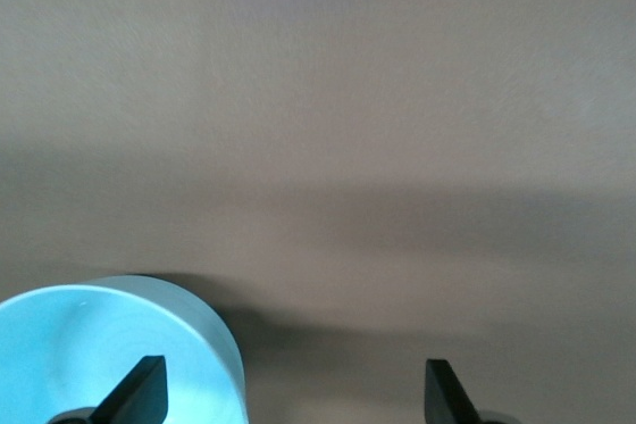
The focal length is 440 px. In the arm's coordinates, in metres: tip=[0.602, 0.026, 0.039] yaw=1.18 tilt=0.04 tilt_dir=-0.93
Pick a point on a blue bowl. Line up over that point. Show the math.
Blue bowl: at (49, 351)
Spot straight below the gripper: (306, 323)
Offset right in the image ≈ -0.119 m
Offset up in the image ≈ -0.011 m
Image right, in the arm's axes = (cos(yaw), sin(yaw)) = (cos(1.18), sin(1.18)) = (0.381, 0.925)
Image up, in the arm's axes = (-sin(yaw), cos(yaw)) = (-0.925, 0.381)
Move = offset right * image right + offset up * image up = -0.119 * (0.381, 0.925) + (-0.011) * (-0.925, 0.381) = (-0.035, -0.114) m
Goal = tip + move = (0.602, 0.026) + (-0.035, -0.114) = (0.567, -0.088) m
Length of the move = sqrt((-0.035)^2 + (-0.114)^2) = 0.119 m
Lined up already (within 0.02 m)? 0.119 >= 0.02, so no
